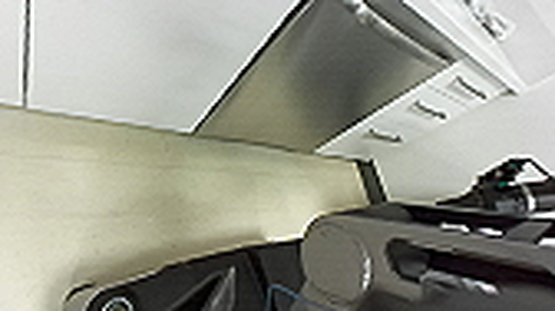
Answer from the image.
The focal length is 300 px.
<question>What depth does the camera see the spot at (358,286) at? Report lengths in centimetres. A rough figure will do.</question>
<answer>It's 36 centimetres away.</answer>
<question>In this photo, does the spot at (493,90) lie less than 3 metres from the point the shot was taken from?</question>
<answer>Yes</answer>
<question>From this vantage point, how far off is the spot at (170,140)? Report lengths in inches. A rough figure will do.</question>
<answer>I'd say 45 inches.</answer>
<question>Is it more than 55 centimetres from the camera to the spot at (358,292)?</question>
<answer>No</answer>
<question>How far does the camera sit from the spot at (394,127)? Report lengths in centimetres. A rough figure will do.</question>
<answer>Roughly 137 centimetres from the viewpoint.</answer>
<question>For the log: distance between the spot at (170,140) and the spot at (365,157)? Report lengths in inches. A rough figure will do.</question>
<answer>I get 42 inches.</answer>
